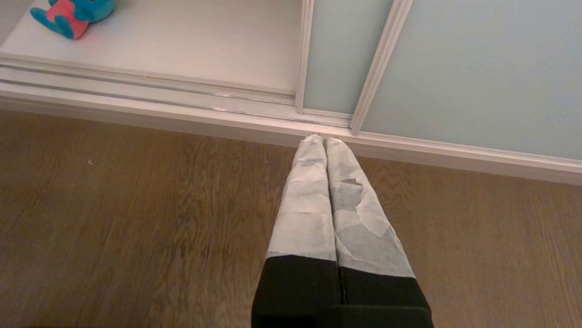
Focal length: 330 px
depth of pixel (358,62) Pixel (358,62) sits about 58.5 cm away.
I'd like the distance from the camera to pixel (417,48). The depth is 50.1 cm.
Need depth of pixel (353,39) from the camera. About 54.1 cm from the camera.
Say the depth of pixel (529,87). 54.0 cm or so.
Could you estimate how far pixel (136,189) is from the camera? I'd estimate 71.6 cm.
